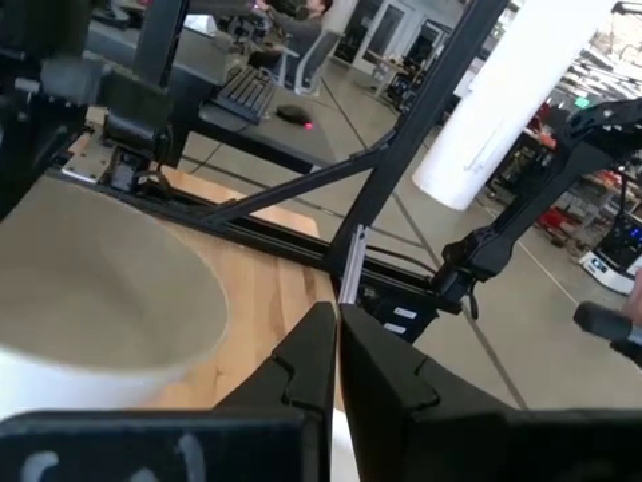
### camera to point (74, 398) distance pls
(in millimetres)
164 mm

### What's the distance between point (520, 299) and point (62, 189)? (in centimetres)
373.1 cm

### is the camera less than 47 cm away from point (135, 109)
yes

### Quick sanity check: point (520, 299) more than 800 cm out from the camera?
no

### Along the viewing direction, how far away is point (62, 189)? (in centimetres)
25.7 cm

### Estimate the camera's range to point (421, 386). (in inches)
2.5 in

